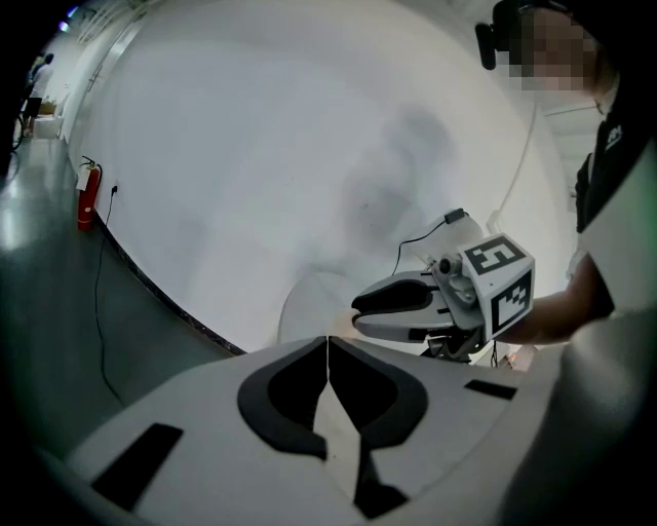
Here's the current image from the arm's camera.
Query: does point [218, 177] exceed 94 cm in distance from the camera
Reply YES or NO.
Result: NO
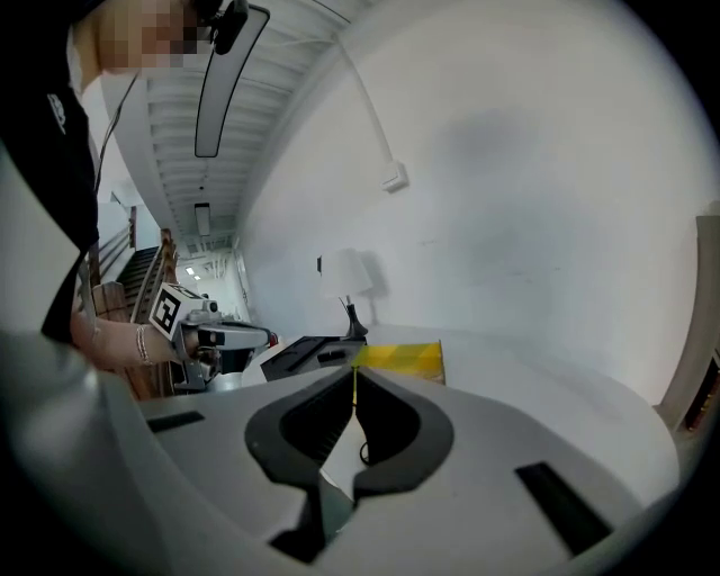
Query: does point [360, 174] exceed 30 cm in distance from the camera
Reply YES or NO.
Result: YES
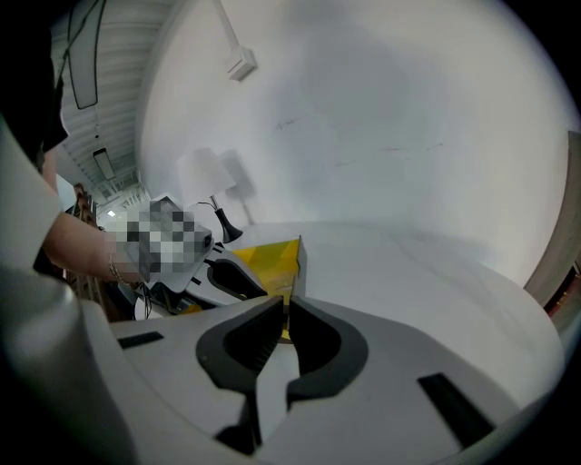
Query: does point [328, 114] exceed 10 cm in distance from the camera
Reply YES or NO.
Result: YES
